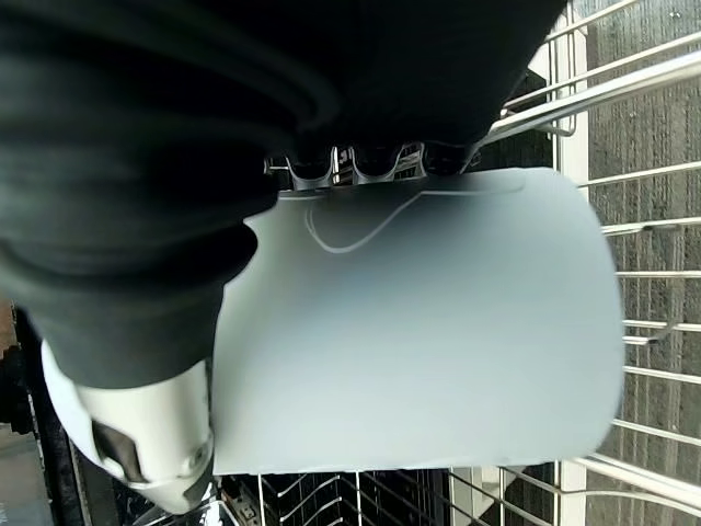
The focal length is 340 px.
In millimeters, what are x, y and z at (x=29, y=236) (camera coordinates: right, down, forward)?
(-41, -6, 47)

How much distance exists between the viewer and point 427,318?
0.336 feet

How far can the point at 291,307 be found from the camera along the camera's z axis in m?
0.10

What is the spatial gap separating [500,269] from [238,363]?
0.08m

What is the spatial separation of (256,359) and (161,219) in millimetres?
64

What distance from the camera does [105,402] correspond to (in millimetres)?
69

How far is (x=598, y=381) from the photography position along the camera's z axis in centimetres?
10.0

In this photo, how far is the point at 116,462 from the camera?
3.05 inches

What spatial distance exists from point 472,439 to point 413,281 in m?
0.05

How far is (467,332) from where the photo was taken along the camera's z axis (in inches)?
4.01

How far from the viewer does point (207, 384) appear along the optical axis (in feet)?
0.28

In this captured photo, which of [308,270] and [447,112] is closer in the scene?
[447,112]

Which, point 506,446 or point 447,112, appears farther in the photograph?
point 506,446

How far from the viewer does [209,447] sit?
0.10 meters

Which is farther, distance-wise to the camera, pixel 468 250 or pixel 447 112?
pixel 468 250

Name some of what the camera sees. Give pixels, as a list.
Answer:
- mug (427, 341)

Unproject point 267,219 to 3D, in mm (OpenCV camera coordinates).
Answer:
(-21, -20, 109)

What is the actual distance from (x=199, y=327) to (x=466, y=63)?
0.07 m
